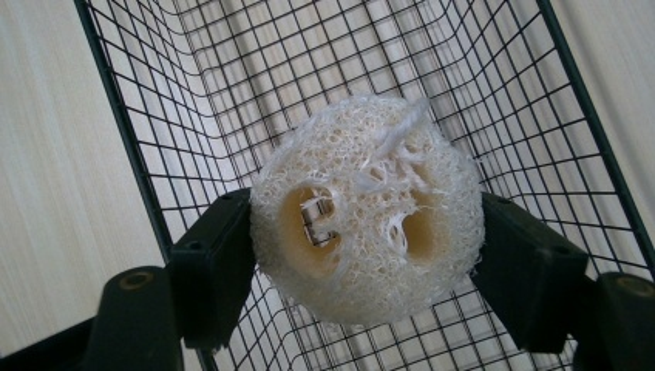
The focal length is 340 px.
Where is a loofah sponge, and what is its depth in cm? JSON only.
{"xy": [366, 232], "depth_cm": 7.4}
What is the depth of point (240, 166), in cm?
19.5
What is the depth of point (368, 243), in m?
0.074
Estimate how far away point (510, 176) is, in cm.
17.8
